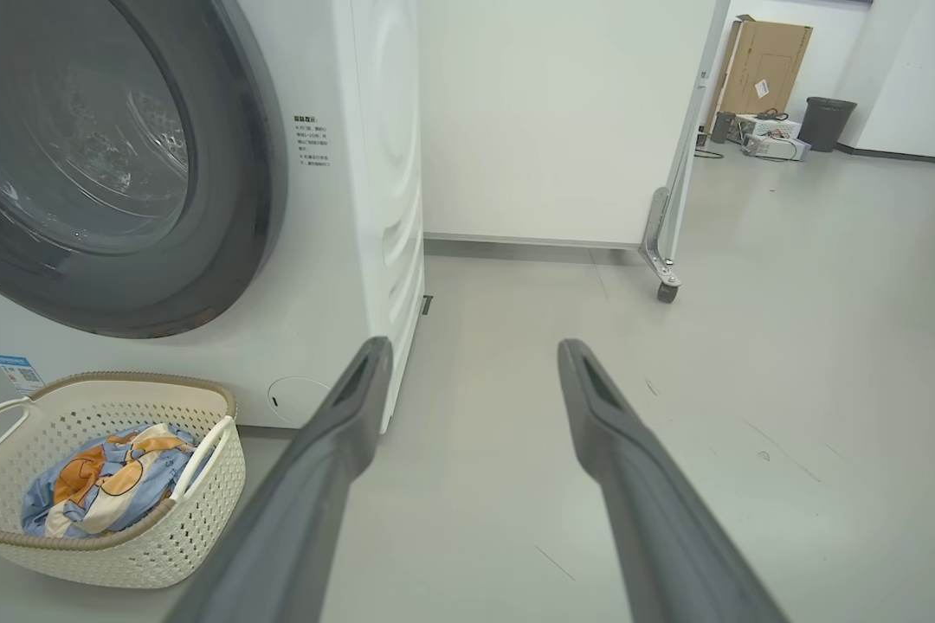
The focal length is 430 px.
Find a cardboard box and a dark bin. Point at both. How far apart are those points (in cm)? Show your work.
Cardboard box: at (767, 44), depth ~ 211.4 cm
Dark bin: at (828, 111), depth ~ 208.3 cm
Offset across the image ~ 45.8 cm
Depth offset = 211.4 - 208.3 = 3.1 cm
Straight-line distance = sqrt(offset across the image**2 + depth offset**2) = sqrt(45.8**2 + 3.1**2) = 45.9 cm
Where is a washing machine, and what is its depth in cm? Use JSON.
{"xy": [164, 206], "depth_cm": 43.4}
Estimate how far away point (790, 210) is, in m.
1.416
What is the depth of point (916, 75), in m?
1.911
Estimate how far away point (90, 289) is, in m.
0.424
